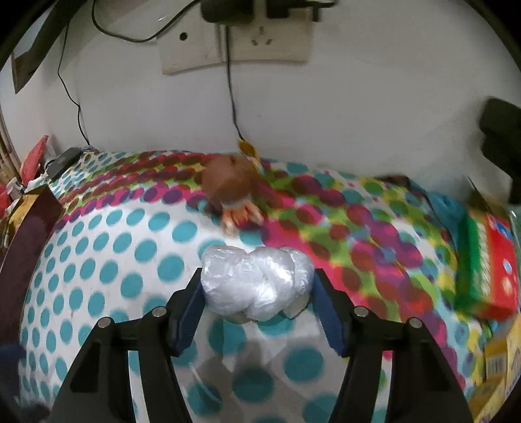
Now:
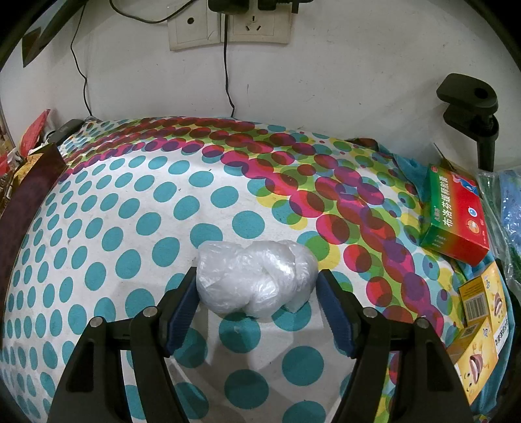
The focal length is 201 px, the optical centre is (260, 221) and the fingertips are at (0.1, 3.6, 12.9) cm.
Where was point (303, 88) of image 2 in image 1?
[326, 117]
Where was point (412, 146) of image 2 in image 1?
[444, 180]
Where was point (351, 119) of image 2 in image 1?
[382, 154]
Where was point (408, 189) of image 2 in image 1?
[444, 237]
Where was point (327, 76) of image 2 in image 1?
[355, 103]
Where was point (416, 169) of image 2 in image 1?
[450, 209]
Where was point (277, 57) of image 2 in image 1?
[294, 78]
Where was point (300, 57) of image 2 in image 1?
[321, 78]
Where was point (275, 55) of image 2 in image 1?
[291, 77]
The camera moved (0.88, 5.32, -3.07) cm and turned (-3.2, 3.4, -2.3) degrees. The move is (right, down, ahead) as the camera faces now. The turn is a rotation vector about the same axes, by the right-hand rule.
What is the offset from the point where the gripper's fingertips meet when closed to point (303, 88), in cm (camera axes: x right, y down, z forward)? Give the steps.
Same point in image 1: (326, 117)
Lens distortion: too large to triangulate
Depth by eye ≈ 20.7 cm
Right of the camera ≈ 5.5 cm
Down from the camera ≈ -16.7 cm
Offset = (right, down, depth) - fingertips = (5.5, -16.7, 20.7) - (0.1, 3.6, 12.9) = (5.4, -20.3, 7.8) cm
Would closing now pinch that exact spot? no
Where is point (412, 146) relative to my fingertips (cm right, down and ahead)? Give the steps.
Same point in image 1: (444, 180)
Lens distortion: too large to triangulate
Depth by eye ≈ 20.7 cm
Right of the camera ≈ 21.3 cm
Down from the camera ≈ -10.4 cm
Offset = (right, down, depth) - fingertips = (21.3, -10.4, 20.7) - (0.1, 3.6, 12.9) = (21.2, -14.0, 7.8) cm
Would closing now pinch that exact spot? no
